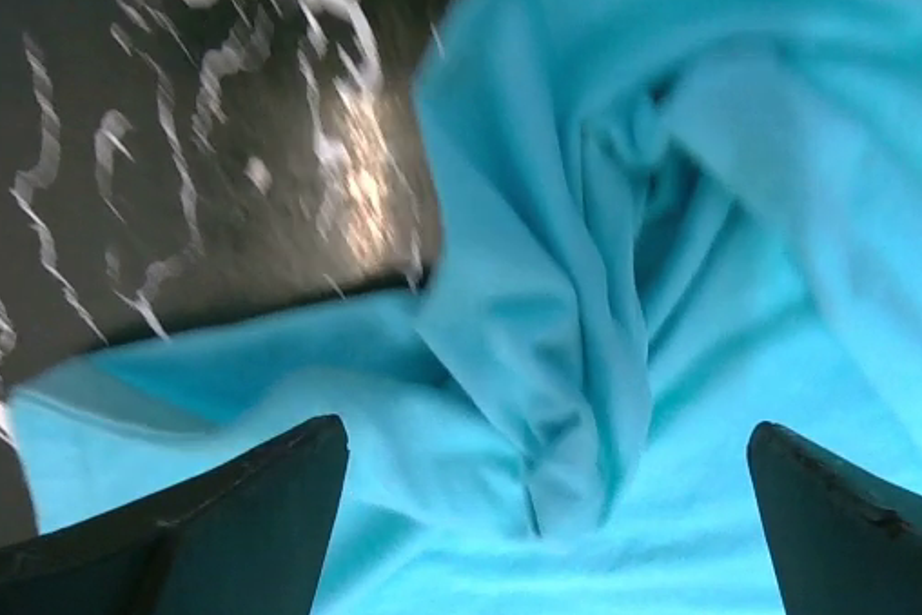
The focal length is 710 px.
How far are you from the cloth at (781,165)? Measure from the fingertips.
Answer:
0.088 metres
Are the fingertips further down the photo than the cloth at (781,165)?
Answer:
yes
